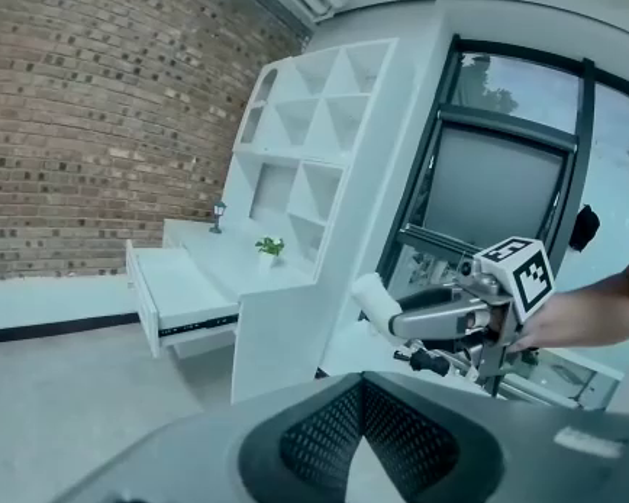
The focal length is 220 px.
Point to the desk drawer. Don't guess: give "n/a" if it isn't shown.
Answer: (180, 294)
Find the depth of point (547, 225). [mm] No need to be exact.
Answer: 885 mm
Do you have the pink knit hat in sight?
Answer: no
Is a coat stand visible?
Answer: no
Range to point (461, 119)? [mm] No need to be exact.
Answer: 1071 mm
